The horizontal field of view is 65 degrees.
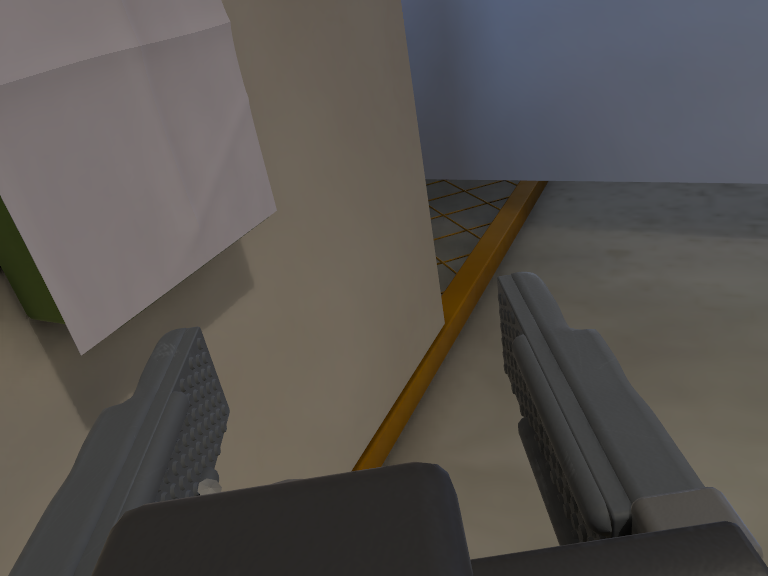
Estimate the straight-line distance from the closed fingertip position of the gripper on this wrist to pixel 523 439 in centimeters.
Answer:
4.9

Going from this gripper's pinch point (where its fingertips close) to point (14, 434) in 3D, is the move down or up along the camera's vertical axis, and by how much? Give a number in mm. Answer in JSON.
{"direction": "down", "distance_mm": 48}

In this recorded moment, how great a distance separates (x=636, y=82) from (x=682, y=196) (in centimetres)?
29.5

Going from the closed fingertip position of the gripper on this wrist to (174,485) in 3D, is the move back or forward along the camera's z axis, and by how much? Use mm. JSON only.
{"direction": "back", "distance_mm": 37}

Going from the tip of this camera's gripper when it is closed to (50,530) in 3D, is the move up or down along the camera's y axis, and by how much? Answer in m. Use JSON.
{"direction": "down", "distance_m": 0.024}

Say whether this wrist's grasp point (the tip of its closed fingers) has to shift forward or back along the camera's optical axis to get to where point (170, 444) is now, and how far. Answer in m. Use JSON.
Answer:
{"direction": "back", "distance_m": 0.041}

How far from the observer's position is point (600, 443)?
0.10 m

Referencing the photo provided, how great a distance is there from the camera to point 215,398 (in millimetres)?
152

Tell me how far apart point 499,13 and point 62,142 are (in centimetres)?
77.1

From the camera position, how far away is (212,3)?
278 mm

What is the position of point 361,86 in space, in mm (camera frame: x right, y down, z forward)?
(-19, -167, 502)

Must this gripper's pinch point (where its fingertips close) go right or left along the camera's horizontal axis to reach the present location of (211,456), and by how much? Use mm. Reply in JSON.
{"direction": "left", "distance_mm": 34}

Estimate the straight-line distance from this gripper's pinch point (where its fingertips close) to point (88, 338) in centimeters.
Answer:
13.2

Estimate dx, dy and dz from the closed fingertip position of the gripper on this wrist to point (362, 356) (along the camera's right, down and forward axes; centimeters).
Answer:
(-1.2, 4.6, 38.3)

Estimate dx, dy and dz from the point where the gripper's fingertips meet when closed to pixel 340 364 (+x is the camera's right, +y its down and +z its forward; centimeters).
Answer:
(-2.9, 4.9, 34.9)

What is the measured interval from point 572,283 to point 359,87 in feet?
1.51

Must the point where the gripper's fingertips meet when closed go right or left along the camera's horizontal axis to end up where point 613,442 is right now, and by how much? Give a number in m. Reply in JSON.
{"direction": "right", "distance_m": 0.043}

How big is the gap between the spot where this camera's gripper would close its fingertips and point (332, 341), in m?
0.34

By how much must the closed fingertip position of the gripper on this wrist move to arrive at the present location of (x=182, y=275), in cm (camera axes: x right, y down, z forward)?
(-8.5, -2.1, 11.8)

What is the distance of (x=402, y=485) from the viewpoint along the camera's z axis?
0.171 feet
